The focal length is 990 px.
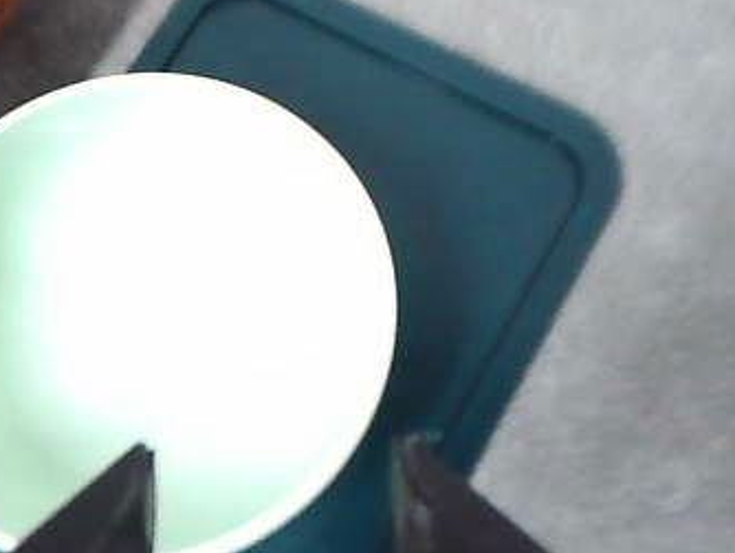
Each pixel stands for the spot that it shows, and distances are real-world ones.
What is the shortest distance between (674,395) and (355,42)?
0.503 feet

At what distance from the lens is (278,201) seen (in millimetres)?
284

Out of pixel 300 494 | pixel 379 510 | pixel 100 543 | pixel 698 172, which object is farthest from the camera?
pixel 698 172

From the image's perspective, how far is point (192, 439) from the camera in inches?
11.33

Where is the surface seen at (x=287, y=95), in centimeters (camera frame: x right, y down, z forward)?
(-2.7, -6.2, 33.6)

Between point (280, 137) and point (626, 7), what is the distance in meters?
0.15

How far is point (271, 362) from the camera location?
293 mm

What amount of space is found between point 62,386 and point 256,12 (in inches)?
5.78

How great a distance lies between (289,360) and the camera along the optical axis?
0.29 metres

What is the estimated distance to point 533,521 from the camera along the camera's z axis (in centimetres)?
30.1

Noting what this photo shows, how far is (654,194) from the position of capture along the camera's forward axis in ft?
1.10

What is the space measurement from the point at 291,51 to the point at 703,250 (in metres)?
0.15

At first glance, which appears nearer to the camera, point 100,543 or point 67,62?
point 100,543

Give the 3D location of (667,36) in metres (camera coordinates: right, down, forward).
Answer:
(0.103, -0.083, 0.353)

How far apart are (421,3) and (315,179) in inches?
4.53

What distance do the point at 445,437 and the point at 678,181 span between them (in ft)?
0.38

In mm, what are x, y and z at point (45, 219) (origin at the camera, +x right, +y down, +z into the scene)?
(-94, -17, 283)

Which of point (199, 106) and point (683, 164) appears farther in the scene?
point (683, 164)

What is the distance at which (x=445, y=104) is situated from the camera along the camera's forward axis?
13.28 inches

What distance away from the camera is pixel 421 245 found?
322 mm

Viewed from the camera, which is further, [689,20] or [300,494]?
[689,20]

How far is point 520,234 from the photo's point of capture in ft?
1.06

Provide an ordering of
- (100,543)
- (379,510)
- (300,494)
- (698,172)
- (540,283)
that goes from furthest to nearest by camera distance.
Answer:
(698,172) → (540,283) → (379,510) → (300,494) → (100,543)
